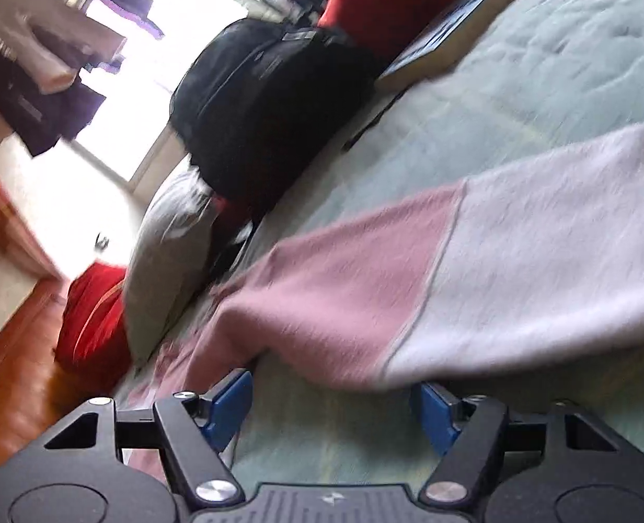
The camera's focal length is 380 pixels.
Distance of the surface at <467, 382> relative to the surface at <115, 251>, in millimetres? Digits only.
2537

Compute the depth of the surface at <120, 18> in camera coordinates. I need it in millimetres. Digits only.
1537

Given 1000mm, is the surface at <383, 74> nearer the camera than that?
yes

Give an estimate of the distance between the surface at <296, 455> and the surface at <232, 411>. I need it in millimetres. Digits only.
81

How far away from the viewer does the surface at <296, 455> sit, in millimetres? Digits only.
175

Which of the surface at <467, 382> and the surface at <561, 175> is the camera farther from?
surface at <561, 175>

how far away is the surface at <232, 411> from the camera in this shot
I need it in millimetres. Digits only.
112

From this vantage point, how far off is the surface at <115, 251>, in millimetres? Digits only.
2254

